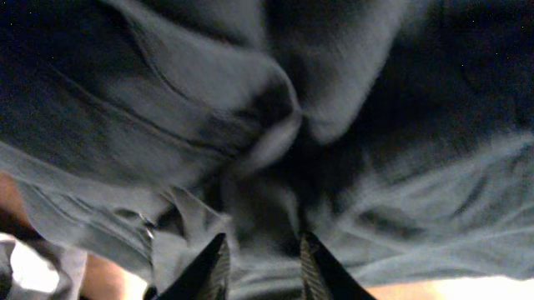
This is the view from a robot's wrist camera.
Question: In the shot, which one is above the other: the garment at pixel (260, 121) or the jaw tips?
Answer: The garment at pixel (260, 121)

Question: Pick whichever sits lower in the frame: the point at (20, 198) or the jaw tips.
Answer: The jaw tips

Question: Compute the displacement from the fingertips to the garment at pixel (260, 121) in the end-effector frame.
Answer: Left: 0.2 centimetres, up: 3.5 centimetres and forward: 3.1 centimetres

